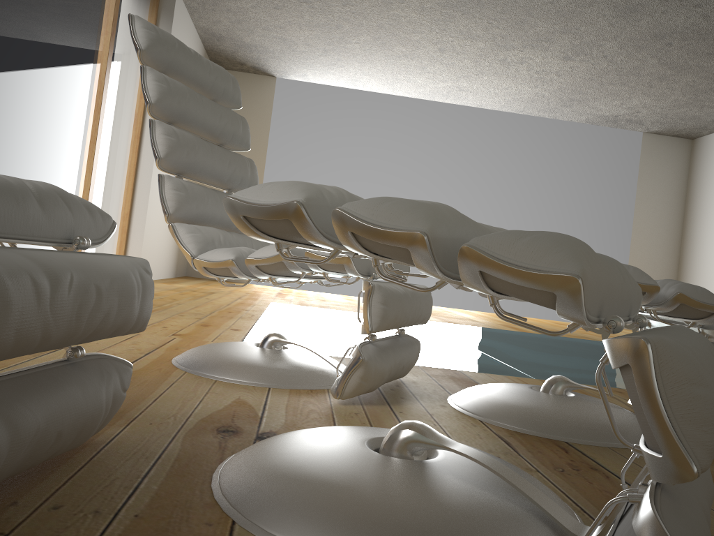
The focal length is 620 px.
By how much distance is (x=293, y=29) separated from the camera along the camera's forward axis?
18.8ft

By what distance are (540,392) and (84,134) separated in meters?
3.34

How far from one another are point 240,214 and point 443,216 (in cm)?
26

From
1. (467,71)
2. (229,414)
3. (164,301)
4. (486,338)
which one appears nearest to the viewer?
(229,414)

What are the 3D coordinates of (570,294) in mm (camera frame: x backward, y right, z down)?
(-572, 198, 41)

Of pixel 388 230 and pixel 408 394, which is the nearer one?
pixel 388 230

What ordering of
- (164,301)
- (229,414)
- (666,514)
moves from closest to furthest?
1. (666,514)
2. (229,414)
3. (164,301)

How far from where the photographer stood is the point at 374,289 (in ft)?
4.79

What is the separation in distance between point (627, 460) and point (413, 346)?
716 mm

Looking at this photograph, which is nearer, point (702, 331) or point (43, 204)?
point (43, 204)

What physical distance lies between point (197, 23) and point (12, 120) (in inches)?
130

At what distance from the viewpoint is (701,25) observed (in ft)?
15.2

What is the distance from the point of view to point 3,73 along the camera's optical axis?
2.82 m

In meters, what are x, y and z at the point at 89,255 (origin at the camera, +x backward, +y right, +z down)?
(-0.86, -0.37, 0.01)

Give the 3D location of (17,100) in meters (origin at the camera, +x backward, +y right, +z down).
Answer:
(-2.97, -1.63, -0.72)

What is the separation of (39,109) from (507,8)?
11.1 feet

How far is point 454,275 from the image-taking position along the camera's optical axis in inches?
28.4

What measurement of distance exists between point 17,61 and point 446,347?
8.08 ft

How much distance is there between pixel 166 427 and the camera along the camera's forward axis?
3.67ft

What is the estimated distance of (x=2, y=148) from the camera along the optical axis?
2.89 meters

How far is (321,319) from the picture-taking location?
3.72 m

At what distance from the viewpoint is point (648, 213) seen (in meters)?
7.66

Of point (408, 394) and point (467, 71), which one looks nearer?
point (408, 394)
